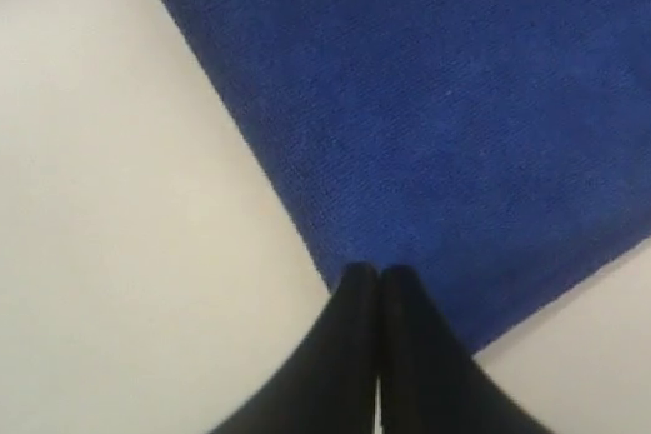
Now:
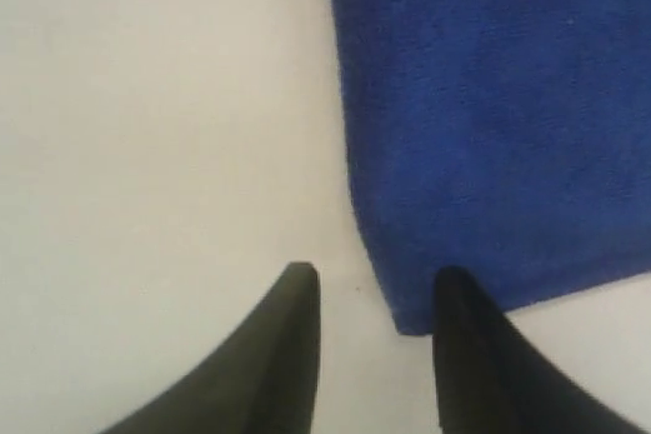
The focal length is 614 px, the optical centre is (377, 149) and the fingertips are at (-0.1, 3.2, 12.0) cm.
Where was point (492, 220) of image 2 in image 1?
[457, 269]
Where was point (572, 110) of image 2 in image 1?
[485, 157]
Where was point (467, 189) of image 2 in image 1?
[426, 252]
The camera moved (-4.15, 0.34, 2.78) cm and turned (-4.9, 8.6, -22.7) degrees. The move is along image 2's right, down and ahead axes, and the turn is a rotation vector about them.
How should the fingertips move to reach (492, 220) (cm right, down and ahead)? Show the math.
In image 1: (457, 269)
Lens distortion: small
With the camera's turn undone = (457, 269) rotated by (4.9, -8.6, 22.7) degrees = (325, 219)
Parallax in x = 325 - 492 = -167 px
Pixels from centre = 325 - 377 = -52 px
Depth = (focal length * move right - pixels from centre * move ahead) / parallax = (614 * (-4.15) - (-52) * 2.78) / (-167) = (-2548.1 - (-144.56)) / (-167) = -2403.54 / (-167) = 14.4 cm
Right of the camera = (x - centre x) * depth / focal length = (492 - 377) * 14.4 / 614 = 2.7 cm
Down from the camera = (y - centre y) * depth / focal length = (220 - 149) * 14.4 / 614 = 1.7 cm
Offset = (right, down, depth) - fingertips = (2.7, 1.7, 14.4) - (-0.1, 3.2, 12.0) = (2.8, -1.5, 2.4) cm
Between the fingers? no
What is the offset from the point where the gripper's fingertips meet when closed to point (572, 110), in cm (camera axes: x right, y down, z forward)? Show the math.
In image 1: (485, 157)
Lens distortion: small
With the camera's turn undone = (485, 157) rotated by (4.9, -8.6, 22.7) degrees = (393, 129)
Parallax in x = 393 - 572 = -179 px
Pixels from centre = 393 - 377 = 16 px
Depth = (focal length * move right - pixels from centre * move ahead) / parallax = (614 * (-4.15) - 16 * 2.78) / (-179) = (-2548.1 - 44.48) / (-179) = -2592.58 / (-179) = 14.5 cm
Right of the camera = (x - centre x) * depth / focal length = (572 - 377) * 14.5 / 614 = 4.6 cm
Down from the camera = (y - centre y) * depth / focal length = (110 - 149) * 14.5 / 614 = -0.9 cm
Offset = (right, down, depth) - fingertips = (4.6, -0.9, 14.5) - (-0.1, 3.2, 12.0) = (4.7, -4.1, 2.5) cm
Between the fingers? no
